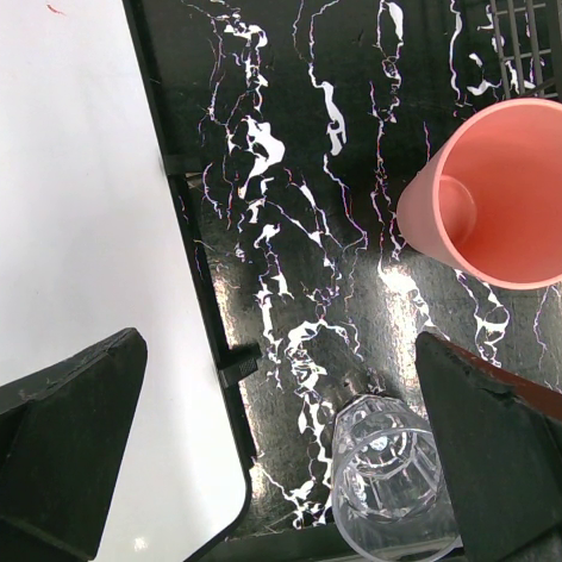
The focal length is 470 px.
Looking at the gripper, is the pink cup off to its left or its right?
Right.
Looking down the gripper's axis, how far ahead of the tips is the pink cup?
142 mm.
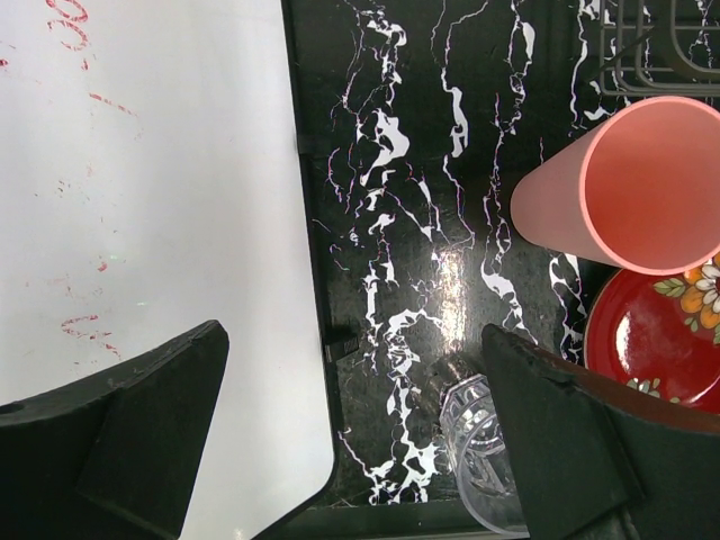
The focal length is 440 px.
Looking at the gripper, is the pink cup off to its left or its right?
Right.
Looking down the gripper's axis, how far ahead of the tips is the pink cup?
146 mm.
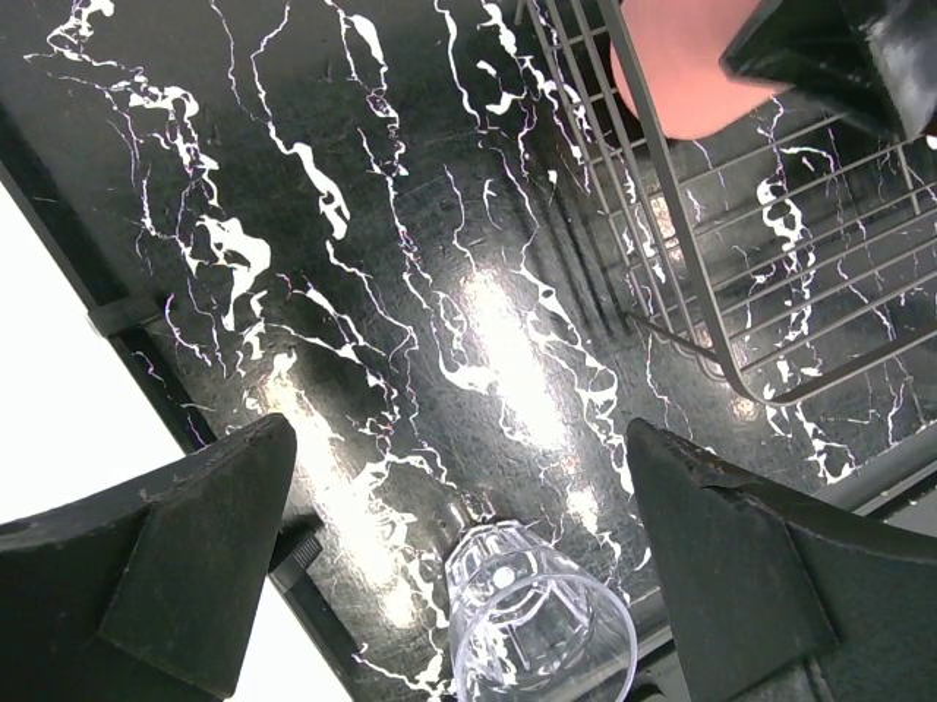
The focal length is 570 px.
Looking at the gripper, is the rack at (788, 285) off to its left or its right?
Right.
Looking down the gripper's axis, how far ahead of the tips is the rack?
185 mm.
